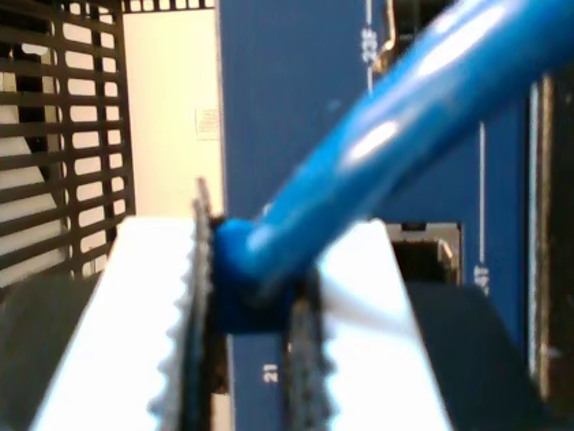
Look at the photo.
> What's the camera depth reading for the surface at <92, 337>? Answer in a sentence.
I'd estimate 0.081m.
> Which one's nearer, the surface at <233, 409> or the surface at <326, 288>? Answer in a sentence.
That's the surface at <326, 288>.
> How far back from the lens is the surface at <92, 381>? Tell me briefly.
Estimated at 0.074m.
